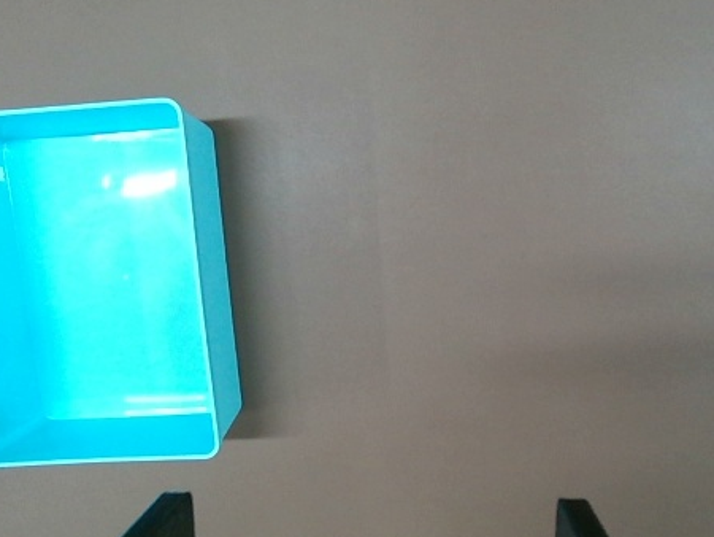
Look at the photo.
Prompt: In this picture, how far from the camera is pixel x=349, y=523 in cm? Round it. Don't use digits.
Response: sixty-seven centimetres

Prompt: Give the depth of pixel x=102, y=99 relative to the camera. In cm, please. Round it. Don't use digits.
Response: sixty-five centimetres

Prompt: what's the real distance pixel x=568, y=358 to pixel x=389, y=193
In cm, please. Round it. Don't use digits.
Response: twenty-five centimetres

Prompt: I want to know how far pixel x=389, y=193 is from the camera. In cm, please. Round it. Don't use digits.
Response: sixty-two centimetres

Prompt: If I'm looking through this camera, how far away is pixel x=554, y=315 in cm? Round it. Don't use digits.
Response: sixty-two centimetres

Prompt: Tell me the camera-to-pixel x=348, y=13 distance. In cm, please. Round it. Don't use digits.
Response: sixty-one centimetres

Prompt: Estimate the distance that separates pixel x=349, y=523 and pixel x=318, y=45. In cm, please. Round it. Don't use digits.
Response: fifty centimetres

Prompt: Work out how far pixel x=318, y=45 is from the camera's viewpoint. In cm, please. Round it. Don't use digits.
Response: sixty-two centimetres

